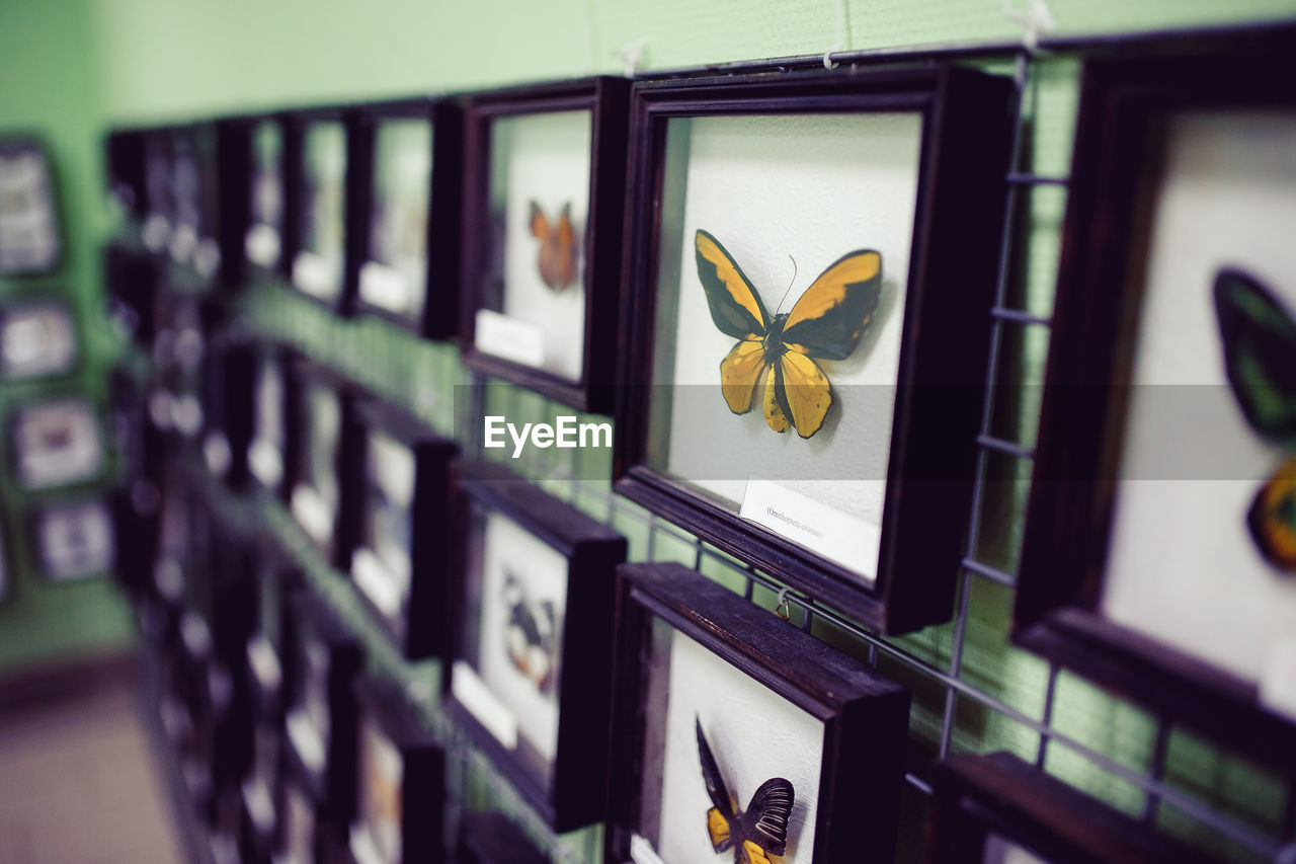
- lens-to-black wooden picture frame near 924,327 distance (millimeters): 607
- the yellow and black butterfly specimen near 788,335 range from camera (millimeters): 682
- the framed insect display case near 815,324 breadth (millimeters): 179
